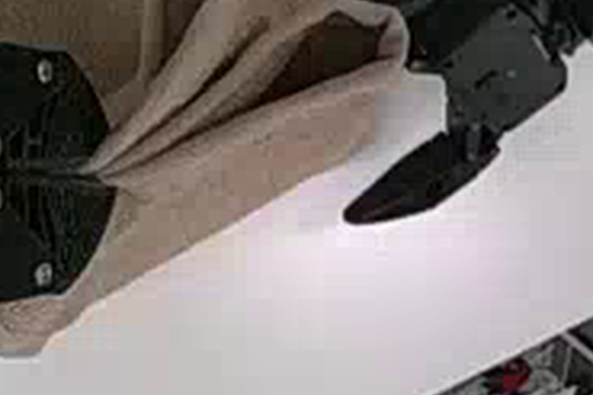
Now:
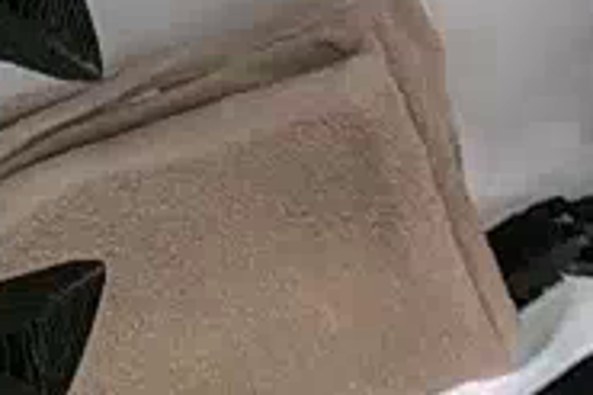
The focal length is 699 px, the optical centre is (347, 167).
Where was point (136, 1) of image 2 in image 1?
out of view
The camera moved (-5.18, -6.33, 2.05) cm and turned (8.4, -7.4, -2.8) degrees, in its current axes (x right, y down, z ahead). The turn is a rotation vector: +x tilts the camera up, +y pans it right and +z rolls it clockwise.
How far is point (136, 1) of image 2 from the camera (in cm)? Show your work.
In image 1: out of view, so can't triangulate
Depth by eye: about 25.4 cm
